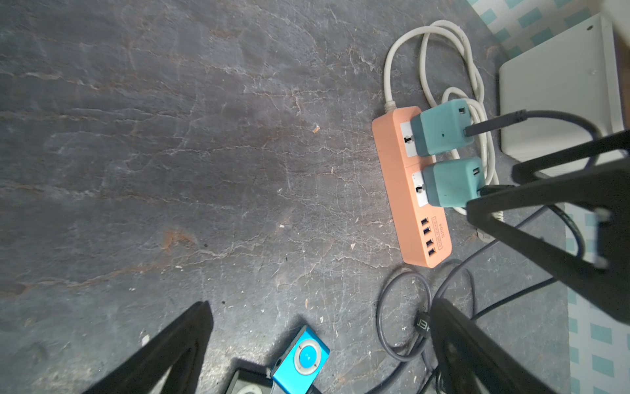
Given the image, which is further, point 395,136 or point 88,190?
point 395,136

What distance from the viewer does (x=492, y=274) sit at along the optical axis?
345 millimetres

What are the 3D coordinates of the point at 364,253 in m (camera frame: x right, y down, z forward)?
(0.048, 0.060, 0.225)

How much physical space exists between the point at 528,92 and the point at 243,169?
1.540ft

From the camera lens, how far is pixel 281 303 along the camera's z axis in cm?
17.8

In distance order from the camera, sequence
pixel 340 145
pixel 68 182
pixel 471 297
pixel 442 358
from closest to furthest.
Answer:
pixel 442 358
pixel 68 182
pixel 340 145
pixel 471 297

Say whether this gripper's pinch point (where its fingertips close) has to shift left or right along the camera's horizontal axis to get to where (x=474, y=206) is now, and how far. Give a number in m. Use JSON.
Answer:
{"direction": "right", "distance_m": 0.107}

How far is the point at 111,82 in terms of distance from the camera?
0.448 feet

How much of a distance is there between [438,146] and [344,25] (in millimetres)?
156

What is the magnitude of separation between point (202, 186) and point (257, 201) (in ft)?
0.131

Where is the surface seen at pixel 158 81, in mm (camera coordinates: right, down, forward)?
(-108, -70, 149)

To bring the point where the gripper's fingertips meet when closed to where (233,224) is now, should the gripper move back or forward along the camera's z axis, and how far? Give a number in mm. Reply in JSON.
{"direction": "forward", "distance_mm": 69}

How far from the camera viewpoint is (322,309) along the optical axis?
0.195 metres

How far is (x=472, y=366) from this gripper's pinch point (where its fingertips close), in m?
0.055

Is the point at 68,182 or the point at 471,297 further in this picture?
the point at 471,297

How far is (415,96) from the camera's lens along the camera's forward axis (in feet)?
0.942

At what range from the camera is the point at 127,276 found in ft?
0.435

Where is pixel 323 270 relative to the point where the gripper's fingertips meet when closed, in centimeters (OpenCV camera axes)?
(0.5, 1.6, 10.3)

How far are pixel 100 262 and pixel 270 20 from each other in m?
0.209

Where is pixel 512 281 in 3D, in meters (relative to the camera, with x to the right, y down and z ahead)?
(0.334, 0.145, 0.376)

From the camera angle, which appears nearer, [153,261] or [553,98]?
[153,261]

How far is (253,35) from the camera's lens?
0.185m

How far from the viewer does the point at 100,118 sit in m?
0.133

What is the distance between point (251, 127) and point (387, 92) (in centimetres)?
16.0

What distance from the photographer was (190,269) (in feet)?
0.488

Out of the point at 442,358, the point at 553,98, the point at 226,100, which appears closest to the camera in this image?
the point at 442,358

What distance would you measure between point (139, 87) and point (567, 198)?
0.253m
